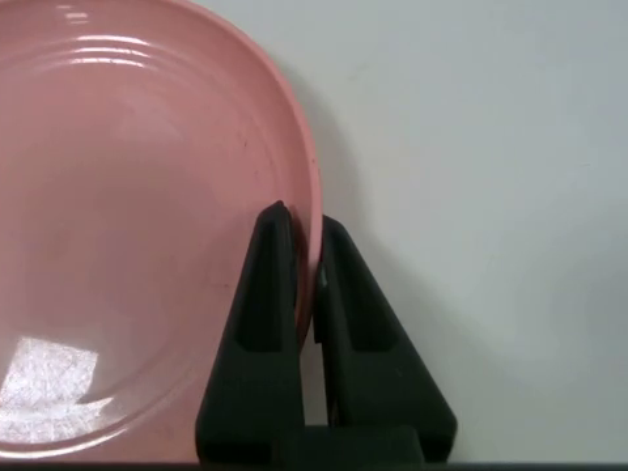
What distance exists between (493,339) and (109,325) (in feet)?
0.37

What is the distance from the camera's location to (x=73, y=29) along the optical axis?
0.502ft

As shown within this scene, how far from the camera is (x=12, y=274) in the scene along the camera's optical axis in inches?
5.24

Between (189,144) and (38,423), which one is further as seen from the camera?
(189,144)

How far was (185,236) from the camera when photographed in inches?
5.47

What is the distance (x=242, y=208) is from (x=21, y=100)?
0.10 metres

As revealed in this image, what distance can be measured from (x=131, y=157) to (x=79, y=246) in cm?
3.6

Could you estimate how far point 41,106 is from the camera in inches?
5.98

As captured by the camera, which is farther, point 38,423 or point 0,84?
point 0,84

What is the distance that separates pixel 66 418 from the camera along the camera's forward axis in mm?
117

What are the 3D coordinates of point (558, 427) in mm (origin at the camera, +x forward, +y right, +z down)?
(107, 57, 46)

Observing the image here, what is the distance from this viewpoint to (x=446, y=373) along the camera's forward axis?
4.44 inches

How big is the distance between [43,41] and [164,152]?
68mm

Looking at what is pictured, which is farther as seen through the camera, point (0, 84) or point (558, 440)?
point (0, 84)

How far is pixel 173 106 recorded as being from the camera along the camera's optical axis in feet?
0.49

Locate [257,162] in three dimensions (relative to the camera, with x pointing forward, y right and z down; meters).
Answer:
(0.137, -0.019, -0.023)

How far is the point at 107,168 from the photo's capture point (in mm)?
145
